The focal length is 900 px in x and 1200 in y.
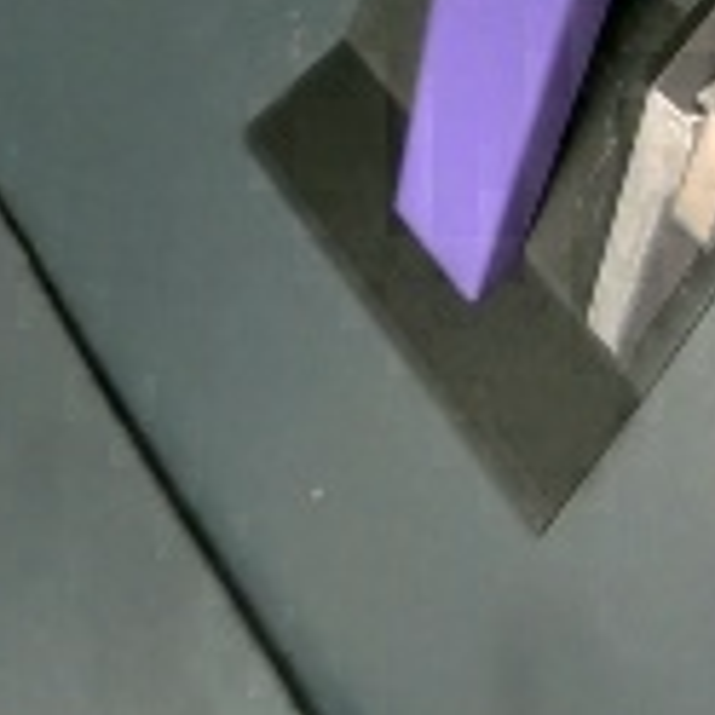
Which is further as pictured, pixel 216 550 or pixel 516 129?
pixel 216 550

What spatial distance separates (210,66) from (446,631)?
0.538ft

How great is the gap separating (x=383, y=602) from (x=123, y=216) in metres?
0.15

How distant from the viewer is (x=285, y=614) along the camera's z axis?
0.33 meters

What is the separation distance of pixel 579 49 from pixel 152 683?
8.95 inches

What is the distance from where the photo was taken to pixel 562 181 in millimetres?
243

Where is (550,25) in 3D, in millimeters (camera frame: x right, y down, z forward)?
(38, -49, 172)

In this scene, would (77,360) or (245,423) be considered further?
(77,360)

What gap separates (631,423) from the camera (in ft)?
0.82

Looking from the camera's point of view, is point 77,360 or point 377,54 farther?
point 77,360

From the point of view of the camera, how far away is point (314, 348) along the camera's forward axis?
0.31m

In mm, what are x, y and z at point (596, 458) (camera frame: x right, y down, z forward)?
(62, 19, 235)

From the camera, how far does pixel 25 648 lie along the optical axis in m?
0.33

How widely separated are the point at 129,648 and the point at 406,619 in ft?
0.33

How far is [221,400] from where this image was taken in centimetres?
33.3

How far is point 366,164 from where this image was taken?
10.16 inches

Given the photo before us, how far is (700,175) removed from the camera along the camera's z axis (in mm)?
113

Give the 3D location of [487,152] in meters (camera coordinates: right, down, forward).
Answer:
(0.030, -0.036, 0.206)

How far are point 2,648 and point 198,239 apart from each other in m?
0.13

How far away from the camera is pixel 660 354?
0.24 m

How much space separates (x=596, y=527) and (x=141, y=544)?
168 mm

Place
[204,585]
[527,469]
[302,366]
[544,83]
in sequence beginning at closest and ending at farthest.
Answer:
[544,83] < [527,469] < [302,366] < [204,585]

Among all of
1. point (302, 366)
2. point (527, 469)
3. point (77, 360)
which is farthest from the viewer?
point (77, 360)
